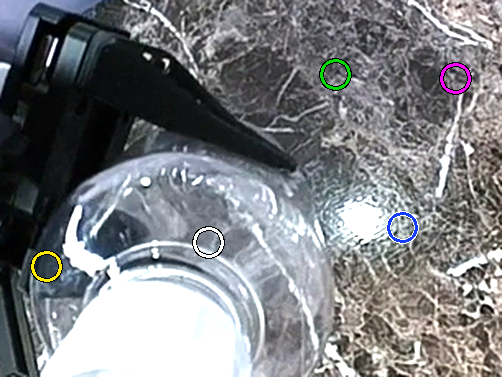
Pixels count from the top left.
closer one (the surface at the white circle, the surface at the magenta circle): the surface at the white circle
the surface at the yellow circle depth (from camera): 0.116 m
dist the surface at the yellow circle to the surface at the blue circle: 0.292 m
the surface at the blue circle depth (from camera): 0.369 m
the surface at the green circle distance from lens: 0.435 m
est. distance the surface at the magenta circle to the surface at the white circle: 0.348 m
